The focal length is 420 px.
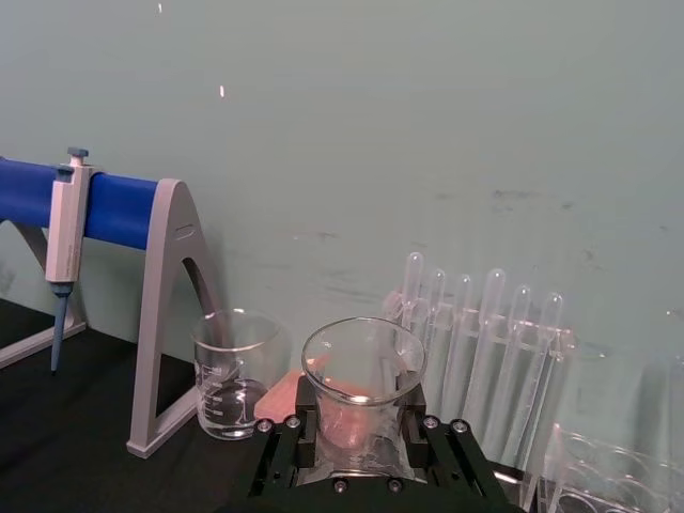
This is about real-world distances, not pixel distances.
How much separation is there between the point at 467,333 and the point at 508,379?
0.059 metres

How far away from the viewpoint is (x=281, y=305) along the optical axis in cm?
50.4

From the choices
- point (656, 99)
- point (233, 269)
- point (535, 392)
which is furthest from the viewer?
point (233, 269)

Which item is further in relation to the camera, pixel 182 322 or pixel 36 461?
pixel 182 322

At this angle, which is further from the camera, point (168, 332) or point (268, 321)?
point (168, 332)

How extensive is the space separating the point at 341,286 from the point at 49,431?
1.149ft

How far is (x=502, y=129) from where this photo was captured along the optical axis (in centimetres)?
35.6

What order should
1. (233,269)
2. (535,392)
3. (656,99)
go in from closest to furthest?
1. (656,99)
2. (535,392)
3. (233,269)

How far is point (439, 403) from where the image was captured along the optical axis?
45.3cm

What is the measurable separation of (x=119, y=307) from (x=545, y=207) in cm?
58.2

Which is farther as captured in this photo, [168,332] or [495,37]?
[168,332]

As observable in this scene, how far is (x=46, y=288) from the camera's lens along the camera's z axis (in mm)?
684

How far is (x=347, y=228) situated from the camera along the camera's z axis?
0.441m

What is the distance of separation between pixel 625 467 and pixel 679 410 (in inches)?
2.66

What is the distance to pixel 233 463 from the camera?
425mm

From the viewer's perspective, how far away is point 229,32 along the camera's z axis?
43.1cm

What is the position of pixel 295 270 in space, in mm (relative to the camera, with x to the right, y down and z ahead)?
(-50, 16, 482)

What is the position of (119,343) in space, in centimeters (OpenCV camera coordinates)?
(-33.0, 13.0, 62.6)

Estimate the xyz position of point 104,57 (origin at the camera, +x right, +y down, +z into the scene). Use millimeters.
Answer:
(-284, -241, 504)

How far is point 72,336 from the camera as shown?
0.635 metres

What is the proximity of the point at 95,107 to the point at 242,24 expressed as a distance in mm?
243

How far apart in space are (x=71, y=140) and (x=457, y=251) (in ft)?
1.730

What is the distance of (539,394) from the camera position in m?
0.399
